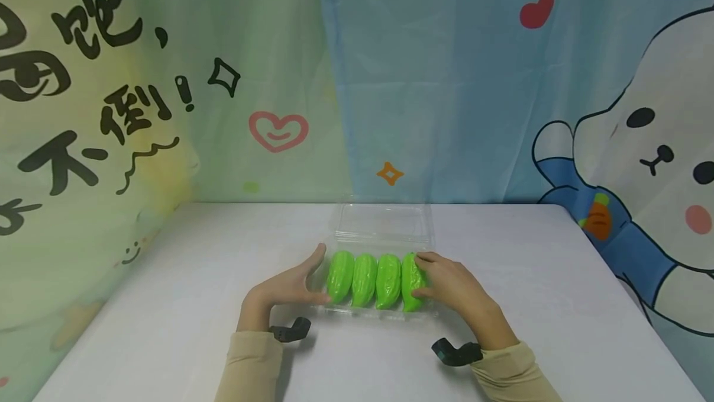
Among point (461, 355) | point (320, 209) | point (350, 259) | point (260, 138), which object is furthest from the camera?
point (320, 209)

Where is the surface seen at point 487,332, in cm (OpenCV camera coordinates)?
(17.0, 19.0, 38.4)

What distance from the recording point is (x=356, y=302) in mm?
512

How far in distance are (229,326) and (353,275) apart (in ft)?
0.791

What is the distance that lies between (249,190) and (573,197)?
2.511ft

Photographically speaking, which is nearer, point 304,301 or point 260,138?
point 304,301

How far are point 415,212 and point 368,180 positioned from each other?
144 millimetres

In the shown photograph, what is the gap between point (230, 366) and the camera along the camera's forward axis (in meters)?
0.393

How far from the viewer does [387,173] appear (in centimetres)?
69.0

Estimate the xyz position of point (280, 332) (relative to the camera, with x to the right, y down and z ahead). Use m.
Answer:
(-0.117, 0.223, 0.446)

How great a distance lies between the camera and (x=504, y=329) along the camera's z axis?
1.277ft

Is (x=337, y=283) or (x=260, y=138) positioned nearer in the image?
(x=337, y=283)

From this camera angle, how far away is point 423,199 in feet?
2.388

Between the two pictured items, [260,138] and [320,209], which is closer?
[260,138]

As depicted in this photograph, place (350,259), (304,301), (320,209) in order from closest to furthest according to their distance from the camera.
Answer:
(304,301), (350,259), (320,209)

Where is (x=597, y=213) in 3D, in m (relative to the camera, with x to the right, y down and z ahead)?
(0.555, 0.033, 0.684)

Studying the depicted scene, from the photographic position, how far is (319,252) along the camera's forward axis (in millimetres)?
555

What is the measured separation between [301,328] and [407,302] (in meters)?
0.186

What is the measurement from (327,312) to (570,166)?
0.590 meters

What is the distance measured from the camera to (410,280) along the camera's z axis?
0.530 meters

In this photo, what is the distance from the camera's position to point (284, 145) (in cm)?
65.4

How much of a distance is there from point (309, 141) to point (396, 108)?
8.03 inches

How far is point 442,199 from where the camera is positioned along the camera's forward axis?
28.80 inches
